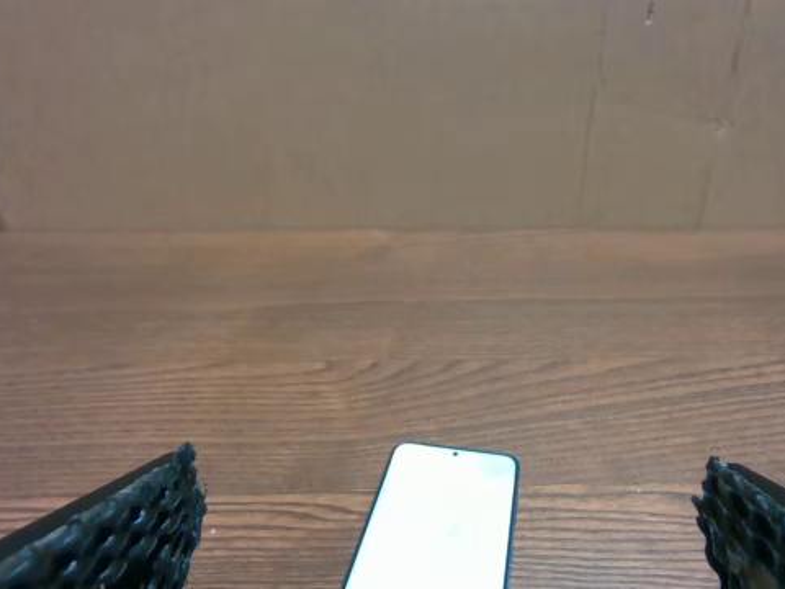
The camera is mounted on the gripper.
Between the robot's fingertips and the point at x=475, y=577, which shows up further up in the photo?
the robot's fingertips
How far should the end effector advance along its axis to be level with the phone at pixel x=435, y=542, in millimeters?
112 millimeters
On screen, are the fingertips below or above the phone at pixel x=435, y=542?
above
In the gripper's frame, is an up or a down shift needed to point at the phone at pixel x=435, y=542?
down
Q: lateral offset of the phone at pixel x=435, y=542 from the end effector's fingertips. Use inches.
left 0.4 inches
